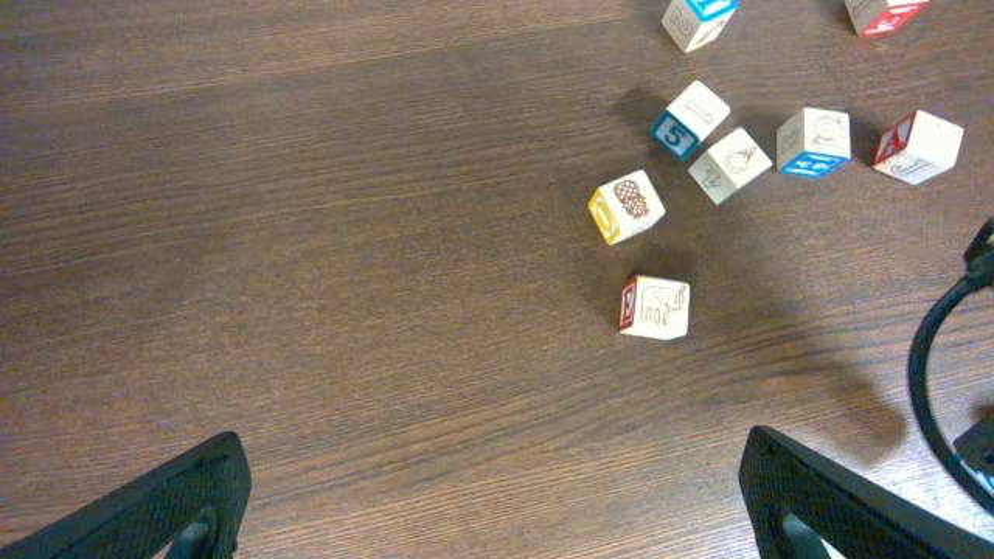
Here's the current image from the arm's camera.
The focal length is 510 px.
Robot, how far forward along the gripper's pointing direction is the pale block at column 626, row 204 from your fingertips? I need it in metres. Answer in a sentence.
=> Ignoring sideways offset, the pale block at column 626, row 204 is ahead of the fingertips along the approach axis by 0.212 metres.
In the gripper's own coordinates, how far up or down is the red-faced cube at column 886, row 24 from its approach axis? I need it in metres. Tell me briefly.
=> Go 0.080 metres up.
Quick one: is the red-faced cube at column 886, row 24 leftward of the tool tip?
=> No
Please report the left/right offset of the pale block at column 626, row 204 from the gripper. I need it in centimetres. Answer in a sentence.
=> Lining my fingers up with the pale block at column 626, row 204 takes a sideways move of 7.5 centimetres right.
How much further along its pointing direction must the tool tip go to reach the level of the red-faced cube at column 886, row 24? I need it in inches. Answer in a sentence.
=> The along-axis distance from the fingertips to the red-faced cube at column 886, row 24 works out to 13.0 inches.
